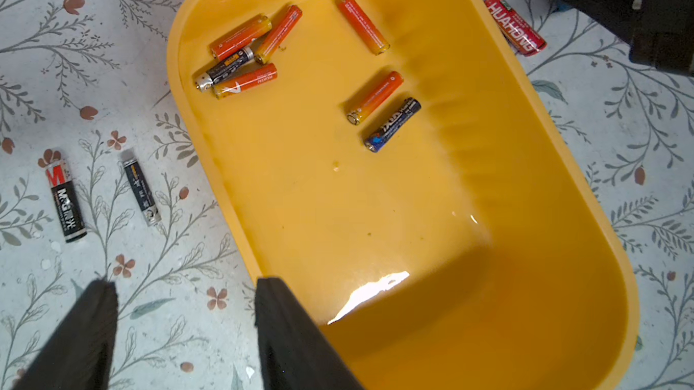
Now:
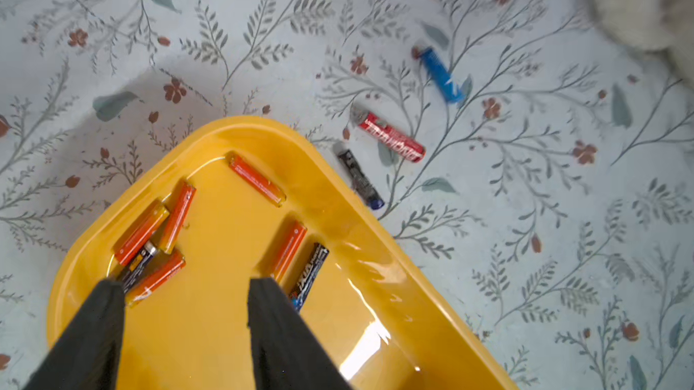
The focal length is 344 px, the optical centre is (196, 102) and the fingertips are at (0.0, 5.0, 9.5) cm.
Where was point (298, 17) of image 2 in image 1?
out of view
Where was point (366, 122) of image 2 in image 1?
[490, 0]
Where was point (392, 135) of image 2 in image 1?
[514, 20]
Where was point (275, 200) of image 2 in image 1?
[376, 46]
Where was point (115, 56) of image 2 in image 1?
out of view
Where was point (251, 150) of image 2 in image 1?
out of view
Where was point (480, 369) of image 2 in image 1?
[585, 226]
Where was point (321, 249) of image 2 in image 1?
[413, 102]
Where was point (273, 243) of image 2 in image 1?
[365, 87]
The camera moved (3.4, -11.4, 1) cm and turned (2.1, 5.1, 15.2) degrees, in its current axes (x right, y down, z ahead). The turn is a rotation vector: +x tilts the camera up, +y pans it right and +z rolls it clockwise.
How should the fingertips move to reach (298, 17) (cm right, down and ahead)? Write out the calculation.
Same point in image 1: out of view, so can't triangulate
Depth by eye: about 25.8 cm
Right of the camera: about 7.7 cm
Down from the camera: about -6.0 cm
From the fingertips = (right, down, depth) - fingertips = (7.7, -6.0, 25.8) - (0.0, 5.0, 9.5) = (7.7, -11.0, 16.3) cm
Between the fingers? no
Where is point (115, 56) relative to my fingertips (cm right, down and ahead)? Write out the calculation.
Same point in image 1: out of view, so can't triangulate
Depth by eye: about 24.7 cm
Right of the camera: about -5.8 cm
Down from the camera: about -3.1 cm
From the fingertips = (right, down, depth) - fingertips = (-5.8, -3.1, 24.7) - (0.0, 5.0, 9.5) = (-5.8, -8.1, 15.2) cm
Between the fingers? no
